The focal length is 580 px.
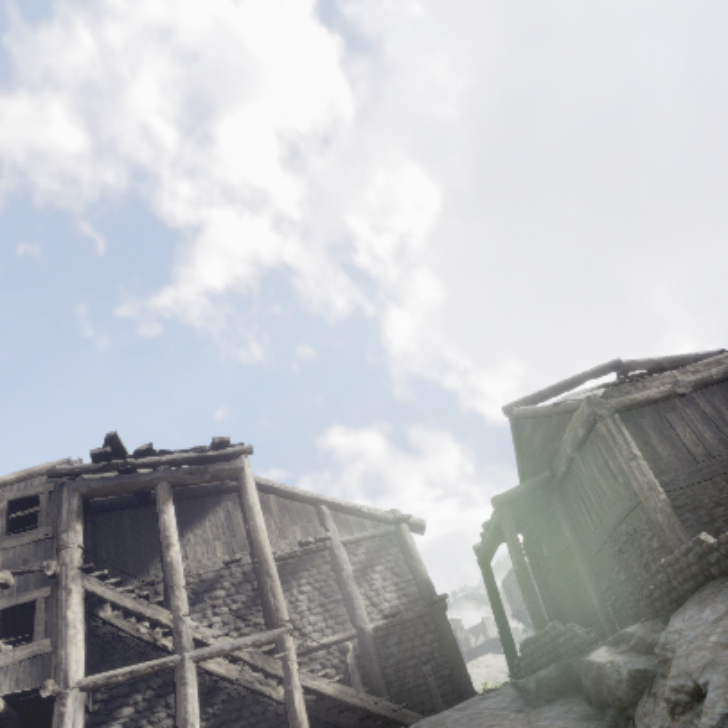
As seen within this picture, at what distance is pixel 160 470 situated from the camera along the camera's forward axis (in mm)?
17144

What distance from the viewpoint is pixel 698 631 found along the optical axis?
313 inches

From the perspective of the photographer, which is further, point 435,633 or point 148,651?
point 435,633

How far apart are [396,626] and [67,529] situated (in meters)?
9.54

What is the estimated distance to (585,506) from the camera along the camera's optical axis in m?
16.6

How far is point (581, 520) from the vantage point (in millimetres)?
17124

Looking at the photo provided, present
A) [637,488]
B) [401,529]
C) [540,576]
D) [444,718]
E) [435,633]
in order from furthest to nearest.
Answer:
[540,576], [401,529], [435,633], [637,488], [444,718]

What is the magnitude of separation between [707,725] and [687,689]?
1.26 meters

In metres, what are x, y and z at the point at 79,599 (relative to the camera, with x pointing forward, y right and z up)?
(14.59, -6.66, -5.66)

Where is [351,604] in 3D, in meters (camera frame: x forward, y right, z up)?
(17.67, -0.28, -7.39)

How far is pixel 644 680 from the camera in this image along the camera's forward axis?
9453mm

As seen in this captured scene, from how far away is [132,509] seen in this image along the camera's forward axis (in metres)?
18.5

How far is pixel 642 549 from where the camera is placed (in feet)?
45.5

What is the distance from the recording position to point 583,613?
18.0 metres

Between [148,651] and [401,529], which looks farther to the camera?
[401,529]

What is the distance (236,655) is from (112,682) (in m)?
2.64

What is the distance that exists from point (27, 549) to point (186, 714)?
5.79 m

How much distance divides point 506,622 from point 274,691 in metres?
8.96

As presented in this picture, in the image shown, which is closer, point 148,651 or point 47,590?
point 47,590

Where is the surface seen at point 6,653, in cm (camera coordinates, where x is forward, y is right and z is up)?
(1365, -777, -641)

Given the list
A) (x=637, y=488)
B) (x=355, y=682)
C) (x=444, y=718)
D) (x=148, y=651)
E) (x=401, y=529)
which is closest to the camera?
(x=444, y=718)

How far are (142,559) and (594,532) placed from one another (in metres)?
13.2

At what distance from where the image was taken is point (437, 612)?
18.0 meters
